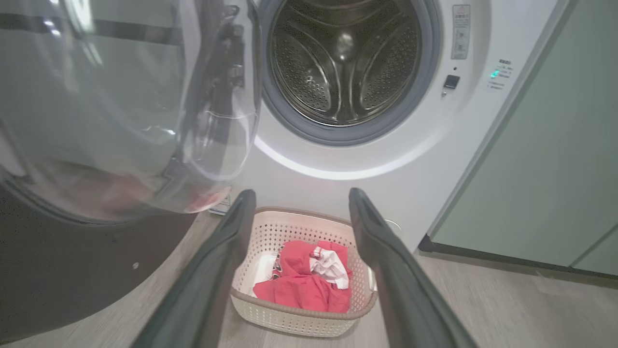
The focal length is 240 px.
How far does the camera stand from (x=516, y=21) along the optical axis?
347 mm

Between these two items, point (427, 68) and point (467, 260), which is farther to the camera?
point (467, 260)

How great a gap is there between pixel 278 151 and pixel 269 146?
24 mm

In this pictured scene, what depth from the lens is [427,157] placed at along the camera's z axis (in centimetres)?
50.1

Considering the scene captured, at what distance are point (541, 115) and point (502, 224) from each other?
29.0cm

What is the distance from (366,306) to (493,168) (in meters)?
0.40

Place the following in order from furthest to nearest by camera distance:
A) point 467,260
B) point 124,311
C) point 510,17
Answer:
point 467,260, point 124,311, point 510,17

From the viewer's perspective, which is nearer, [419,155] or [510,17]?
[510,17]

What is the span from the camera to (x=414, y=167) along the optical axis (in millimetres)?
520

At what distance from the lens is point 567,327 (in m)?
0.59

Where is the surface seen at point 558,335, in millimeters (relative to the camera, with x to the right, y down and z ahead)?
(648, 395, 569)

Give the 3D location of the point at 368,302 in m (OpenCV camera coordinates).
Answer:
(0.107, 0.215, 0.427)

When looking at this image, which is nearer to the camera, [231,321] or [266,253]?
[231,321]

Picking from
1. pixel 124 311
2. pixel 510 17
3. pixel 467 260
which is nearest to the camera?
pixel 510 17

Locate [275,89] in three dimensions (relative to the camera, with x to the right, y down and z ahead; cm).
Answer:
(-7.0, -19.6, 49.6)

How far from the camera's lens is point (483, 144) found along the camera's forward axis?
488mm

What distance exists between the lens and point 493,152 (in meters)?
0.49

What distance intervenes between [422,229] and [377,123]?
1.045ft

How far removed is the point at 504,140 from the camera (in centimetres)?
47.0

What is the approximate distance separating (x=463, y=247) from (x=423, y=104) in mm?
442

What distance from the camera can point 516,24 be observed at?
1.145ft

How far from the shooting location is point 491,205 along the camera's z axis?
56.2cm

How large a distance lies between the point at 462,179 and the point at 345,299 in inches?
15.05
